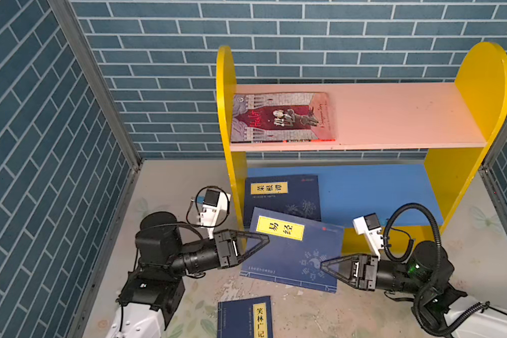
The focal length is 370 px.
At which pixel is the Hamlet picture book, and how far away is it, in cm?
(269, 117), 73.8 cm
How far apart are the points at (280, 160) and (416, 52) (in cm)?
54.5
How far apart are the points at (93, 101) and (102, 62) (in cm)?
11.6
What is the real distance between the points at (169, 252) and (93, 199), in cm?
57.6
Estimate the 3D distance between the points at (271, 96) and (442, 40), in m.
0.52
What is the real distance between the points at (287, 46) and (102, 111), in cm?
58.5
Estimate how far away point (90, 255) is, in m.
1.02
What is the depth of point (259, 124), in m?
0.73
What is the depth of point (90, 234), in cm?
101.5
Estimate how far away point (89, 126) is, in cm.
103.4
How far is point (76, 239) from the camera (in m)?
0.95
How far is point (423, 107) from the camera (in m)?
0.78
